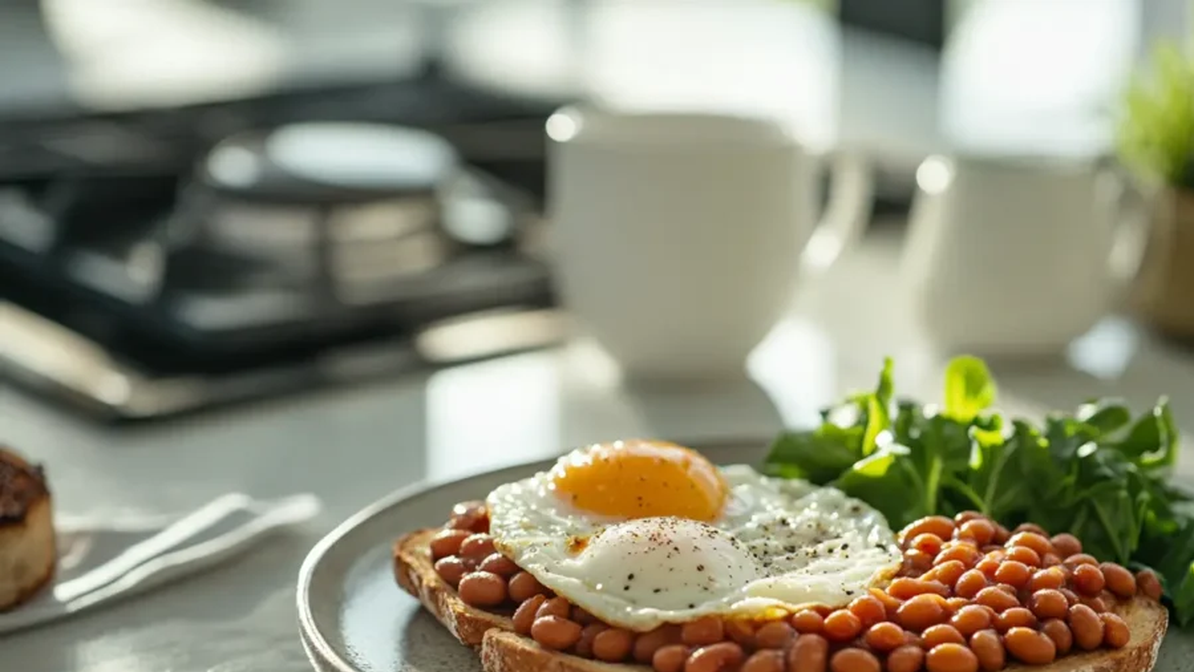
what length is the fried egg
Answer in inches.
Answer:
Roughly 4 inches.
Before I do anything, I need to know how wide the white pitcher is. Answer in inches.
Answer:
Roughly 3 inches.
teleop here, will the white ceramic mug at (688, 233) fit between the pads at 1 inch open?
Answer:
No
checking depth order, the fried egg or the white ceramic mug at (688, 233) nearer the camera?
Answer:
The fried egg is in front.
